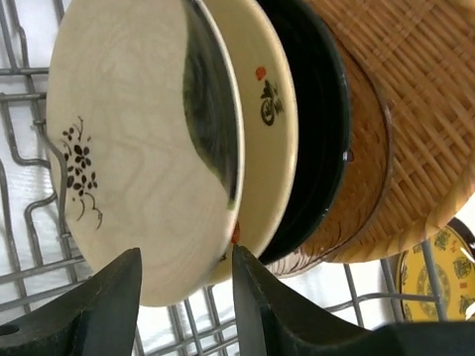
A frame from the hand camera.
Would rotating the camera to the right push the cream plate at (144, 118) further from the centre of view?
1. no
2. yes
=> 2. yes
If the hand sits mid-frame, which side of it, right or left, has more room to spare because of the black plate at (313, 59)?
1. left
2. right
=> 1. left
If you covered the half of the photo that does show the part of the black plate at (313, 59), which half would stay visible, left or right?
1. left
2. right
=> 1. left
